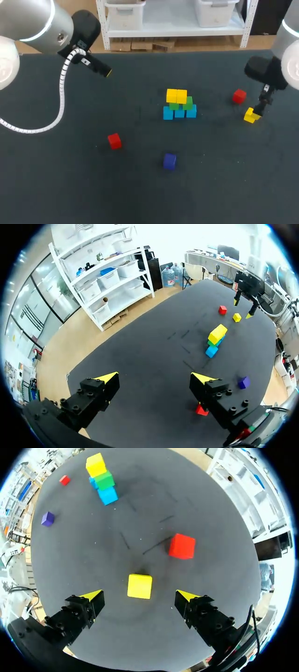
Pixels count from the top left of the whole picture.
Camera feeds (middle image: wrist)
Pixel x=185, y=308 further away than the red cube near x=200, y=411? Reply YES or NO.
YES.
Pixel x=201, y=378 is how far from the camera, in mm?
Looks like 81 millimetres.
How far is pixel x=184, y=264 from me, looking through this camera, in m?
1.206 metres or so.
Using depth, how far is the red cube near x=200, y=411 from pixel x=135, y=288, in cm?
Roughly 162.1 centimetres in a straight line.
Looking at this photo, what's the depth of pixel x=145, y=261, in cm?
I'd say 114.6 centimetres.
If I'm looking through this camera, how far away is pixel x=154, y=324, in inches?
It's roughly 16.3 inches from the lens.
